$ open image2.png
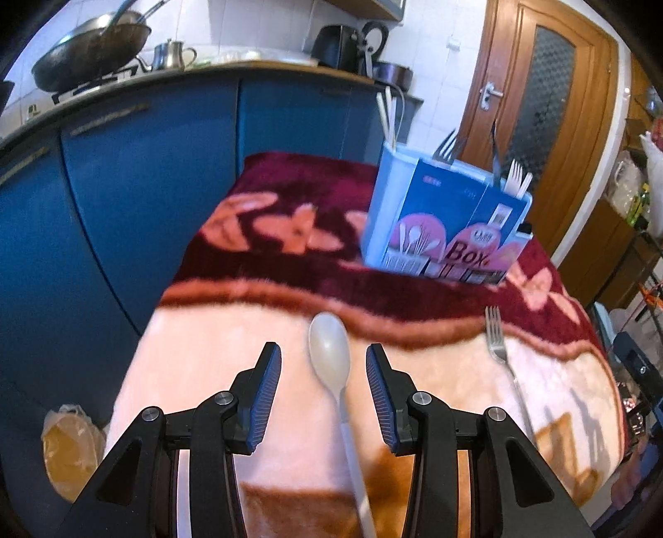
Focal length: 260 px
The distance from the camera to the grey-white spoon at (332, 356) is 16.6 cm.
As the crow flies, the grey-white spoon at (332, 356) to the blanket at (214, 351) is 8.2 cm.
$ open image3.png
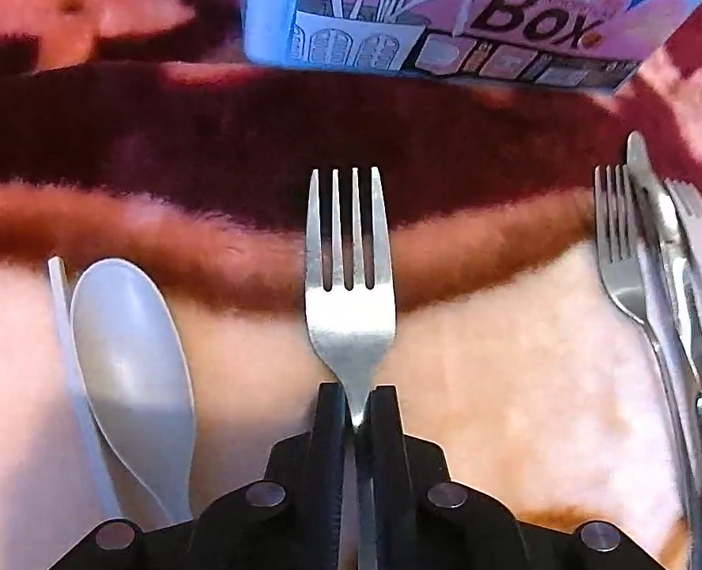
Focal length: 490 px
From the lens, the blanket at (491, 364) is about 13.7 cm away.
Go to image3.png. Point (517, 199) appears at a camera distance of 15.7 cm.
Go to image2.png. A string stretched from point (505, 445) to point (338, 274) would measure 19.7 cm.
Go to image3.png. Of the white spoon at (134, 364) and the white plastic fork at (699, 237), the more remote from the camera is the white plastic fork.
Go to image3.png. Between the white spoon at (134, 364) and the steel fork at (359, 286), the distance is 6.2 cm.
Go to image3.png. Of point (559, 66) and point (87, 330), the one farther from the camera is point (559, 66).
